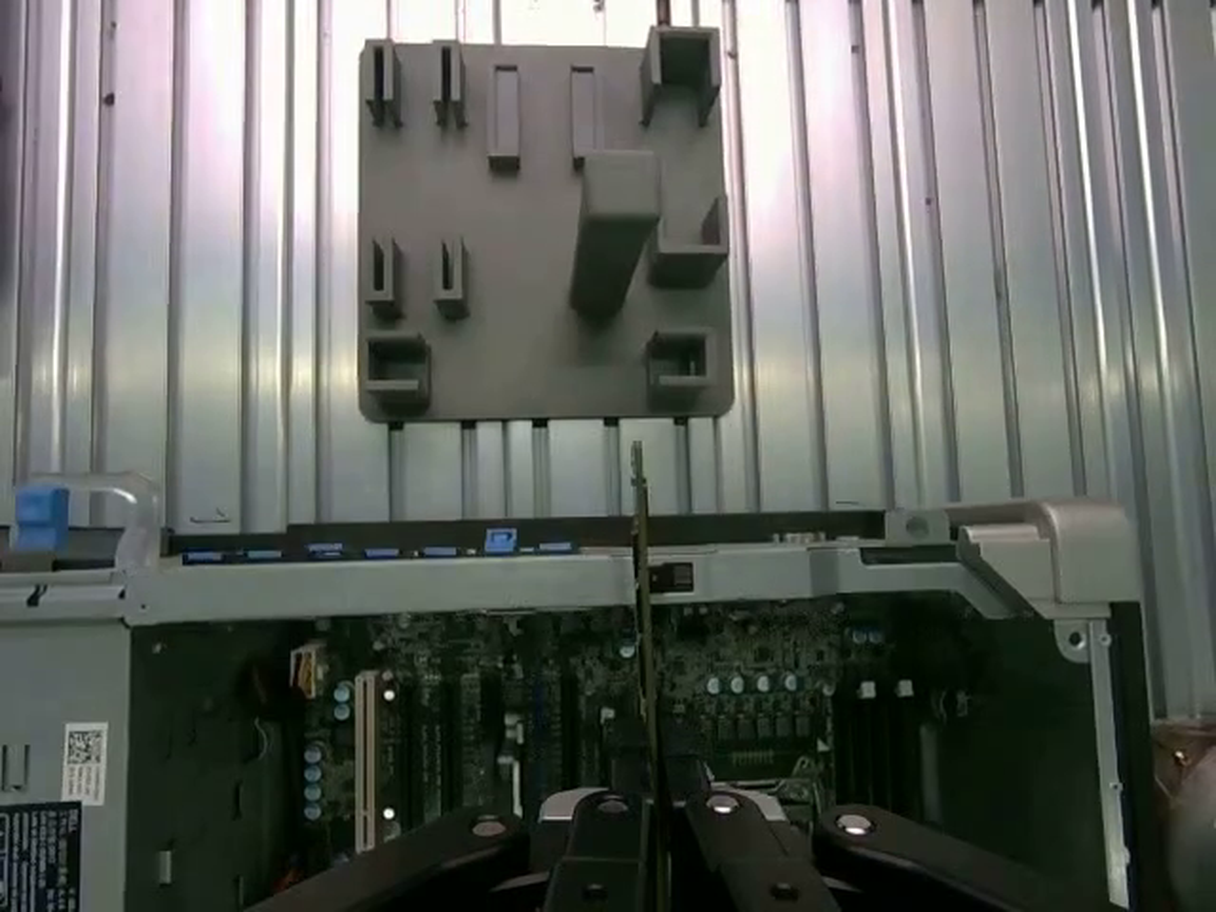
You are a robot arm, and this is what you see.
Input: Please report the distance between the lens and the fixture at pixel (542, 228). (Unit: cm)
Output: about 42.4 cm
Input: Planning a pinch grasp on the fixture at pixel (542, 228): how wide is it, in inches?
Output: about 8.0 in
